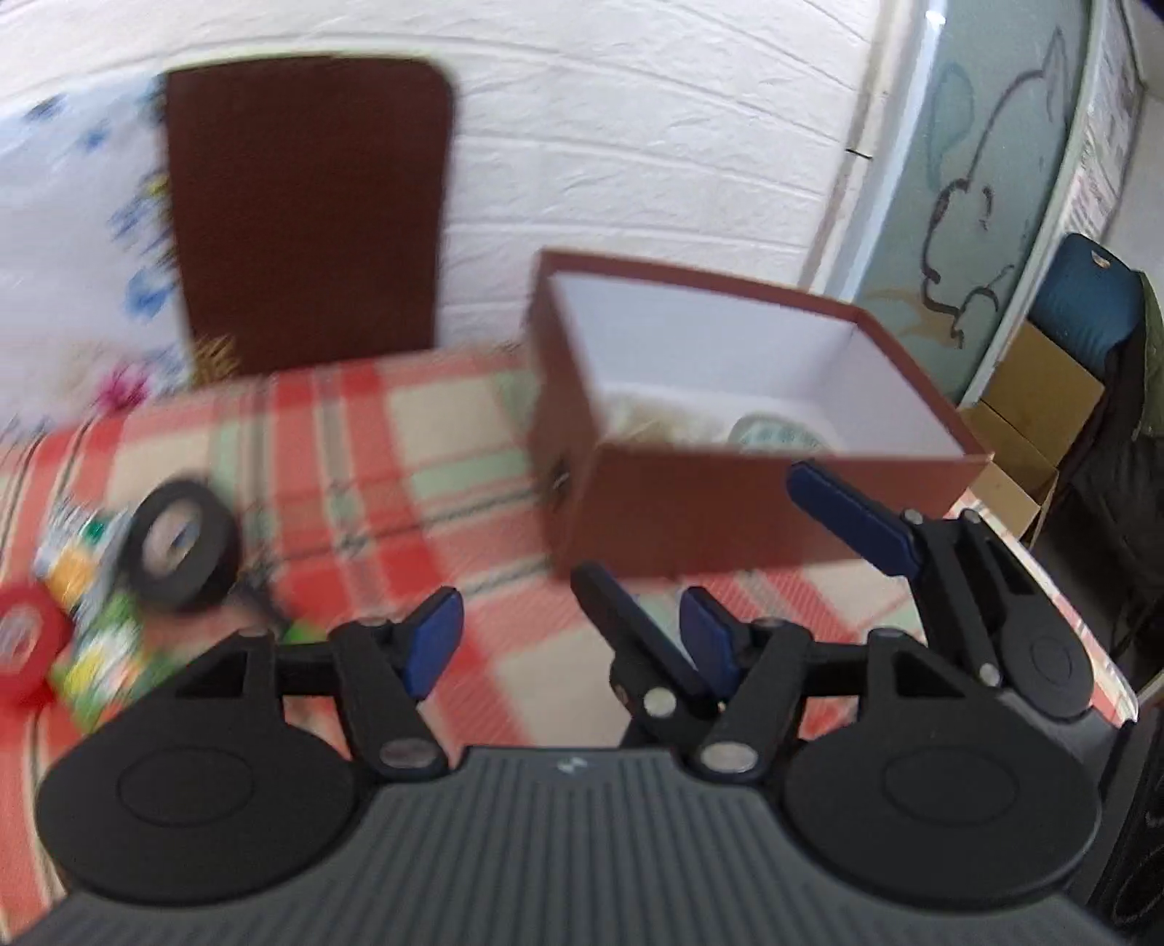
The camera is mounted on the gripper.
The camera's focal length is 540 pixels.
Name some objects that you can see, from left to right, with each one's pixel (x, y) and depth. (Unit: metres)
1. black tape roll: [181, 551], 0.218 m
2. green snack packet: [300, 631], 0.221 m
3. brown wooden chair: [307, 193], 0.309 m
4. brown storage box: [601, 329], 0.378 m
5. cardboard box: [1018, 485], 1.111 m

